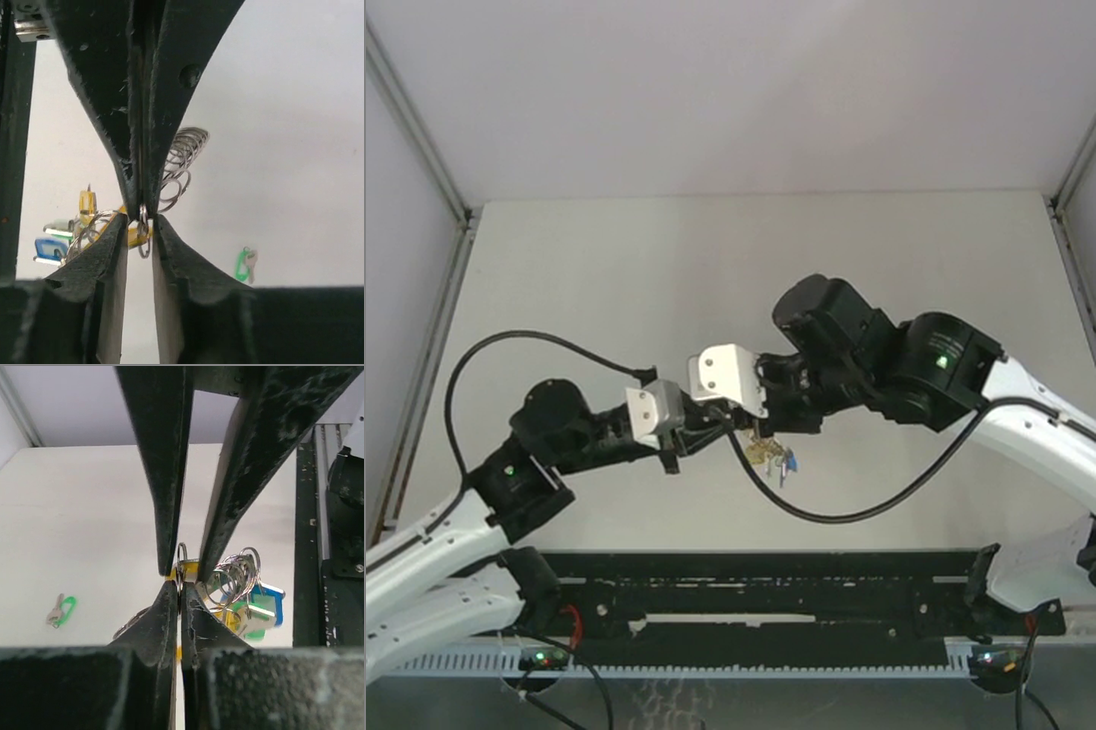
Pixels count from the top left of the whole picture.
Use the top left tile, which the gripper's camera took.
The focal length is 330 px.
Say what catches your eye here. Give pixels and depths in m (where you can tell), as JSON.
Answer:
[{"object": "keyring", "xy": [181, 163]}, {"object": "green key", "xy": [246, 263], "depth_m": 0.521}]

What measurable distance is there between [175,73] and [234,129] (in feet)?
1.33

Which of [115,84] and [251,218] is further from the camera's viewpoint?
[251,218]

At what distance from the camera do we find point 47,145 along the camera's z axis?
0.39 metres

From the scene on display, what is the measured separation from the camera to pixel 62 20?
7.6 centimetres

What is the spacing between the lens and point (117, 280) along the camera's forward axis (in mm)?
97

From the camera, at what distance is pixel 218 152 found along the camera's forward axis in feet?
1.60

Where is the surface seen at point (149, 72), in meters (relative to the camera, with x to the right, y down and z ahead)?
(-0.010, -0.034, 0.101)

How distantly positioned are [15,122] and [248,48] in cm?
34.5

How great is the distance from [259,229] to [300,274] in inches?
4.61

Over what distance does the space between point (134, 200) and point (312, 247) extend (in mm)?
500

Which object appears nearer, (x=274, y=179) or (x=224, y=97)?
(x=224, y=97)

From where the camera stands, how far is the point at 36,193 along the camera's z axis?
392mm

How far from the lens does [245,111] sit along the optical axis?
19.67 inches

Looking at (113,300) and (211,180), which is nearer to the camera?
(113,300)

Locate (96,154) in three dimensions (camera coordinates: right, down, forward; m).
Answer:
(-0.112, -0.036, 0.418)

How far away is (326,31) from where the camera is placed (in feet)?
1.79

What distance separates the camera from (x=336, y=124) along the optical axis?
56.9 cm
